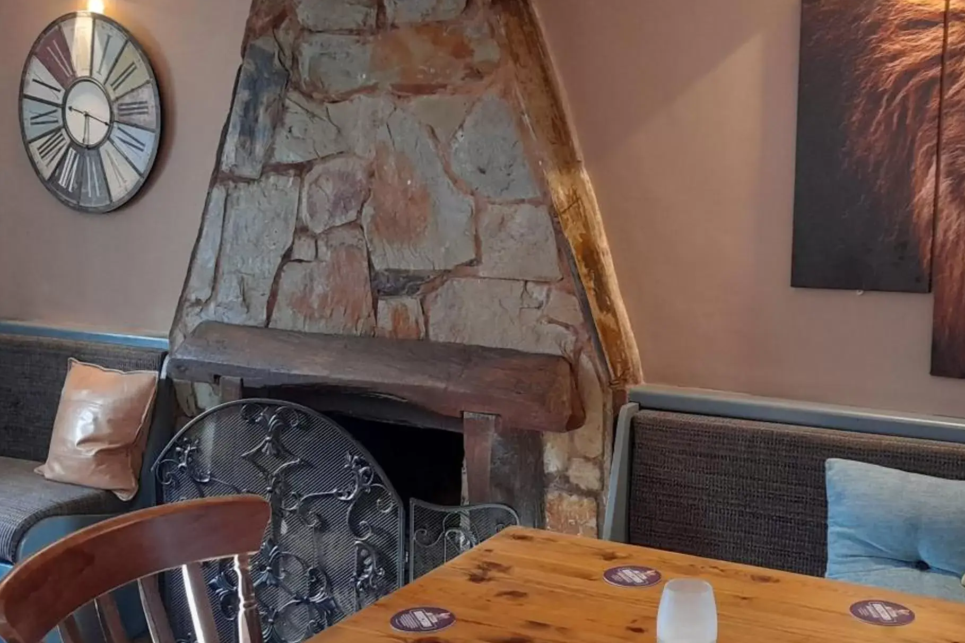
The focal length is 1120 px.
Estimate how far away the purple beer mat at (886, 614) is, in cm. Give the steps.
Endpoints: (849, 608), (914, 617)
Actual size ≈ 10.3 cm
Size in pixels = √((914 - 849)² + (617 - 608)²) = 66 px
Depth = focal length · actual size / size in pixels = 1120 · 10.3 / 66 = 174.8 cm
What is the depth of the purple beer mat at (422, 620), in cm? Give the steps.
Endpoints: (390, 620), (455, 620)
Actual size ≈ 10.0 cm
Size in pixels = 455 - 390 = 65 px
Depth = focal length · actual size / size in pixels = 1120 · 10.0 / 65 = 172.3 cm
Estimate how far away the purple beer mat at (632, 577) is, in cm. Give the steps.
Endpoints: (604, 576), (661, 576)
Actual size ≈ 9.8 cm
Size in pixels = 661 - 604 = 57 px
Depth = focal length · actual size / size in pixels = 1120 · 9.8 / 57 = 192.6 cm
